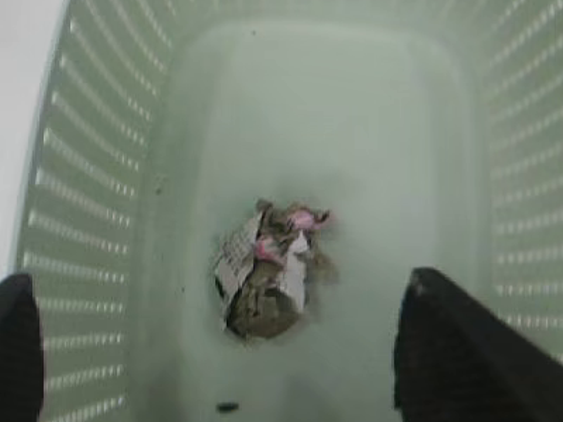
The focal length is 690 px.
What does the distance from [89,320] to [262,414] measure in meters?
0.07

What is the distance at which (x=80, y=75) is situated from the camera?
0.651ft

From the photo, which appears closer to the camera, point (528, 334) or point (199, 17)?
point (528, 334)

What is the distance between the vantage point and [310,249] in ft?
0.84

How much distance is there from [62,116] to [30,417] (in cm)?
10.3

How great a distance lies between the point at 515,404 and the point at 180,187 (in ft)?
0.65

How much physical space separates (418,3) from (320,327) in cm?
12.6

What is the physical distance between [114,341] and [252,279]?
5.4cm

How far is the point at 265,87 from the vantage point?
0.901 feet

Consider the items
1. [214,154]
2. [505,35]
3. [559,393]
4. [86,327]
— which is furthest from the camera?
[214,154]

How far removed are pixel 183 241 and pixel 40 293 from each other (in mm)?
81

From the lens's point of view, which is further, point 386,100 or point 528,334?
point 386,100

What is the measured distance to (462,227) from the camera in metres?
0.26

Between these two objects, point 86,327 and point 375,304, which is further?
point 375,304

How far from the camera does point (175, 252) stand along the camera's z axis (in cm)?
26.2

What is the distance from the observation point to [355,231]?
26.6 centimetres

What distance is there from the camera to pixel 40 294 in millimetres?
189

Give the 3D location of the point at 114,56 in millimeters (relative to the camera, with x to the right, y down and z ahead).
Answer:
(-55, -50, 220)

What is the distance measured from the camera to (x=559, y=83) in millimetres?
224

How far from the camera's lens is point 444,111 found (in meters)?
0.27

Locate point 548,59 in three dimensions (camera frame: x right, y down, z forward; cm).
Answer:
(8.5, -4.9, 22.7)

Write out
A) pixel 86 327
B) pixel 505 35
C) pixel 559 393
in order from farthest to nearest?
1. pixel 505 35
2. pixel 86 327
3. pixel 559 393

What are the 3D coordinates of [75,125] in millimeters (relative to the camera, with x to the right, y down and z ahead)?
(-62, -25, 201)
